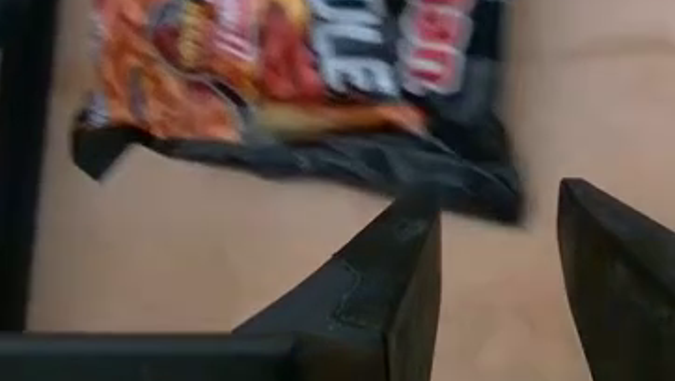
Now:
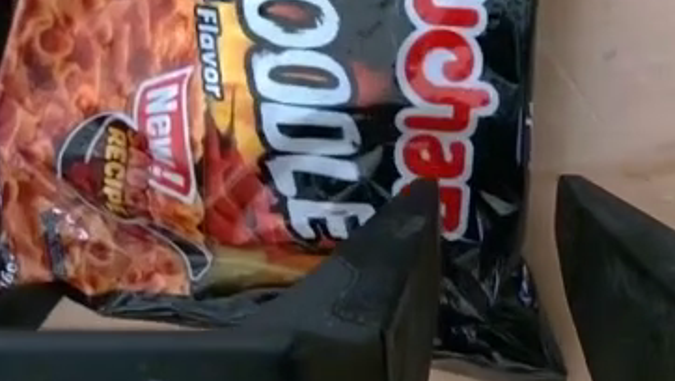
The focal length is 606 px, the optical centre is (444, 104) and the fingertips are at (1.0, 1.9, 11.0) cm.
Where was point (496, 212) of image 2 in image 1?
[482, 76]
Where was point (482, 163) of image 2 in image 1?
[474, 35]
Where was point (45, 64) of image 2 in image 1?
out of view
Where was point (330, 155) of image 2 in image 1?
[362, 24]
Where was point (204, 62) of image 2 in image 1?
out of view
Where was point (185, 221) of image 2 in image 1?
[244, 77]
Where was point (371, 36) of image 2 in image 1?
out of view
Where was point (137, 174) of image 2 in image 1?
[208, 38]
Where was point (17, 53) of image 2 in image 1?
out of view
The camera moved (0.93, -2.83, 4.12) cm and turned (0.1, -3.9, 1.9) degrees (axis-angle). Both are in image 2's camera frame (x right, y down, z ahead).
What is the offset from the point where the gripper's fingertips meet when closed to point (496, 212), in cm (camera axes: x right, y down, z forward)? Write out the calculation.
Match in image 1: (482, 76)
Lens distortion: small
Corrected for the turn = (482, 76) rotated by (-0.1, 3.9, -1.9) degrees = (523, 75)
Disparity in y = 75 - 212 = -137 px
Pixels from centre = 75 - 104 = -29 px
Depth = (focal length * move down - pixels from centre * move ahead) / disparity = (606 * (-2.83) - (-29) * 4.12) / (-137) = (-1714.98 - (-119.48)) / (-137) = -1595.5 / (-137) = 11.6 cm
Right of the camera = (x - centre x) * depth / focal length = (496 - 444) * 11.6 / 606 = 1.0 cm
Down from the camera = (y - centre y) * depth / focal length = (212 - 104) * 11.6 / 606 = 2.1 cm
Offset = (right, down, depth) - fingertips = (1.0, 2.1, 11.6) - (1.0, 1.9, 11.0) = (0.0, 0.2, 0.6) cm
Is that point where the fingertips would close? maybe
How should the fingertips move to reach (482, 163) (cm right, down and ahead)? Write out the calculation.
Match in image 1: (474, 35)
Lens distortion: small
Corrected for the turn = (474, 35) rotated by (-0.1, 3.9, -1.9) degrees = (513, 34)
Disparity in y = 34 - 163 = -129 px
Pixels from centre = 34 - 104 = -70 px
Depth = (focal length * move down - pixels from centre * move ahead) / disparity = (606 * (-2.83) - (-70) * 4.12) / (-129) = (-1714.98 - (-288.4)) / (-129) = -1426.58 / (-129) = 11.1 cm
Right of the camera = (x - centre x) * depth / focal length = (482 - 444) * 11.1 / 606 = 0.7 cm
Down from the camera = (y - centre y) * depth / focal length = (163 - 104) * 11.1 / 606 = 1.1 cm
Offset = (right, down, depth) - fingertips = (0.7, 1.1, 11.1) - (1.0, 1.9, 11.0) = (-0.3, -0.8, 0.1) cm
Is that point where the fingertips would close? yes
